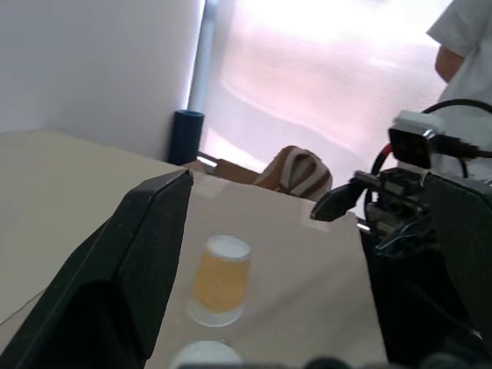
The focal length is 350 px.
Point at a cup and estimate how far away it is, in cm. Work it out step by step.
Position in the image: (220, 280)
Edge pixels: (215, 326), (226, 234)
Apparent span = sqrt((226 - 215)^2 + (326 - 234)^2) = 93 px
Physical span ≈ 10.0 cm
Distance from the camera = focal length * physical span / apparent span = 350 * 10.0 / 93 = 37.6 cm
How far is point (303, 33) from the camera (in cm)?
126.8
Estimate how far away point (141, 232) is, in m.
0.068
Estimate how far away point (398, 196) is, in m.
0.308
